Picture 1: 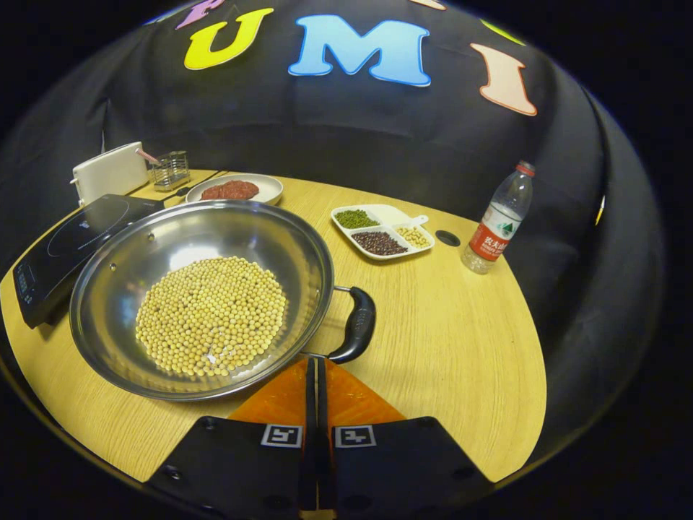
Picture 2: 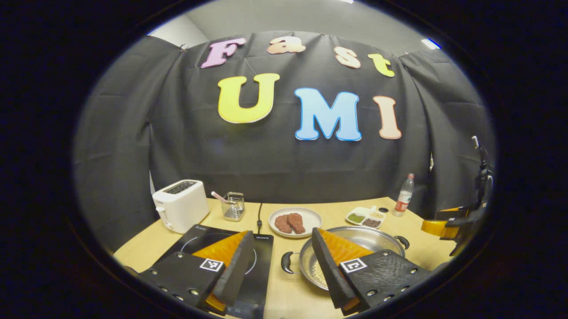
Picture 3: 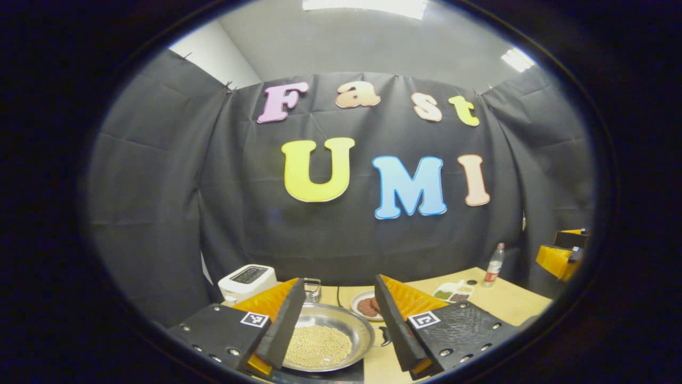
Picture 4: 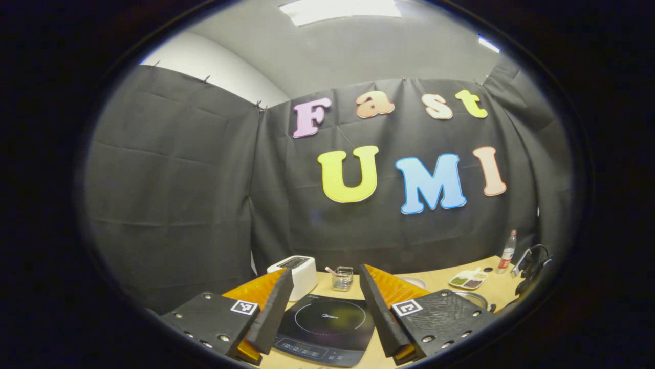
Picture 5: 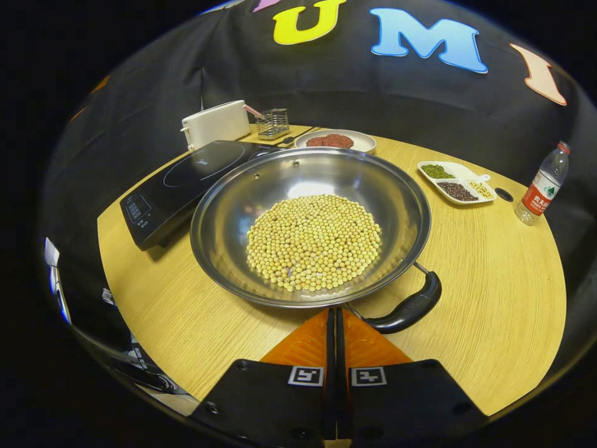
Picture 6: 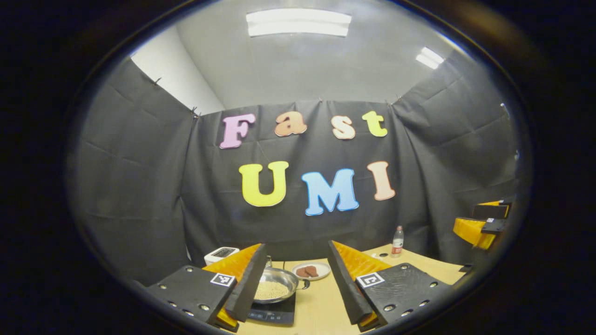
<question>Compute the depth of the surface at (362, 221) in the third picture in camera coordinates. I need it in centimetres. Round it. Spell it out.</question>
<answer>seventy-five centimetres</answer>
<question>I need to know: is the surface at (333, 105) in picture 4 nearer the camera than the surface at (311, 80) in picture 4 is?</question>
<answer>yes</answer>
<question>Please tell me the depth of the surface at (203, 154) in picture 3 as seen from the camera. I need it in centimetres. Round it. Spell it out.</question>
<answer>seventy-five centimetres</answer>
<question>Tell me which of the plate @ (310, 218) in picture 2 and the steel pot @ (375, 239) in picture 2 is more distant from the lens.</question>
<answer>the plate</answer>
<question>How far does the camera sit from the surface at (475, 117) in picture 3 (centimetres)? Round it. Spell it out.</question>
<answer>seventy-nine centimetres</answer>
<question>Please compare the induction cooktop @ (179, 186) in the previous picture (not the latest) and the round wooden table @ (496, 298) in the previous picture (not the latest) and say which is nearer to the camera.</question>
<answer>the round wooden table</answer>
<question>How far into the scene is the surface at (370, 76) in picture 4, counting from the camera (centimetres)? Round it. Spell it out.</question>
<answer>two hundred two centimetres</answer>
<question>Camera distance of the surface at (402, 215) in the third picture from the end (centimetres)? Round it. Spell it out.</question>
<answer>seventy-eight centimetres</answer>
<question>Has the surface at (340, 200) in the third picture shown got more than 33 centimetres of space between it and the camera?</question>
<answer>yes</answer>
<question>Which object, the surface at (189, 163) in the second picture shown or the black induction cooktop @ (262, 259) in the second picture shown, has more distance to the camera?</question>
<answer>the surface at (189, 163) in the second picture shown</answer>
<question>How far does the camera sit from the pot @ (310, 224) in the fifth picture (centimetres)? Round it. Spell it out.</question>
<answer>twenty-six centimetres</answer>
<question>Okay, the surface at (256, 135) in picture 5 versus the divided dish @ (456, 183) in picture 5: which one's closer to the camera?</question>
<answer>the divided dish @ (456, 183) in picture 5</answer>
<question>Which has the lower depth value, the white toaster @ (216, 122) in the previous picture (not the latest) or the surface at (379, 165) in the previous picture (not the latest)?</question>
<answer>the surface at (379, 165) in the previous picture (not the latest)</answer>
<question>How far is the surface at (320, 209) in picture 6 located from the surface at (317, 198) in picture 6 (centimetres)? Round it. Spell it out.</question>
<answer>eight centimetres</answer>
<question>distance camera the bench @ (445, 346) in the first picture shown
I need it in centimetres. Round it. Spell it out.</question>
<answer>twenty-three centimetres</answer>
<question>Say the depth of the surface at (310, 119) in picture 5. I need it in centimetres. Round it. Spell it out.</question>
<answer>sixty-six centimetres</answer>
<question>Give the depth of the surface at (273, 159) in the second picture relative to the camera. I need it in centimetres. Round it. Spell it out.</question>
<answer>seventy-three centimetres</answer>
